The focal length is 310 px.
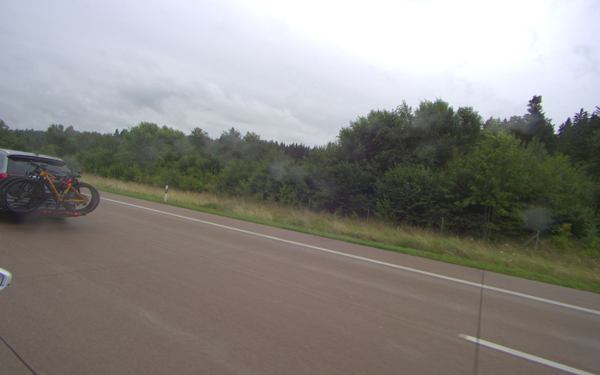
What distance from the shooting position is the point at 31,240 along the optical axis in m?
5.78

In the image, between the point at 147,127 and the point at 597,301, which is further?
the point at 147,127

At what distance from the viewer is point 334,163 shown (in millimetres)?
29812

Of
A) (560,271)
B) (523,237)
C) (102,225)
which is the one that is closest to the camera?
(102,225)

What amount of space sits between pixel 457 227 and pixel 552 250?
5699mm

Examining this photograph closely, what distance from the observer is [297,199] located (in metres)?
31.1

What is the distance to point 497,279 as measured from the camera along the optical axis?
815cm

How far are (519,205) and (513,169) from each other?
2442mm

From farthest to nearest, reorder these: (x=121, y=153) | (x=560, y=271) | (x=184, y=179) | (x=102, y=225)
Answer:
1. (x=121, y=153)
2. (x=184, y=179)
3. (x=560, y=271)
4. (x=102, y=225)

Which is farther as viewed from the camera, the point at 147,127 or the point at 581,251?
the point at 147,127

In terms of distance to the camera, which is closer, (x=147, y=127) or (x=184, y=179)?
(x=184, y=179)

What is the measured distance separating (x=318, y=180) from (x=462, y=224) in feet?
46.0

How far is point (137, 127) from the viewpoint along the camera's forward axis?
51007mm

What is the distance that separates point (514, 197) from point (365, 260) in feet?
63.3

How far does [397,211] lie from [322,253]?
683 inches

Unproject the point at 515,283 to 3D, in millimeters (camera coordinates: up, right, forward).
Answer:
(-2171, 5509, 7931)

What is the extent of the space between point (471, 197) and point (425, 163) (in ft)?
22.2

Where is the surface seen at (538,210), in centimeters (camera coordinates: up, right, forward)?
(-93, 1604, 2084)

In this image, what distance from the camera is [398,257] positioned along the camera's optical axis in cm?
975

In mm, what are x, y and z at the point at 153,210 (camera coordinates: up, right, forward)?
(-637, -6600, 13797)

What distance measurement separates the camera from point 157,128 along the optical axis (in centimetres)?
5394

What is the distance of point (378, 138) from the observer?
29.4m

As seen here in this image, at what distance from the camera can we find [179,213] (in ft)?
45.4
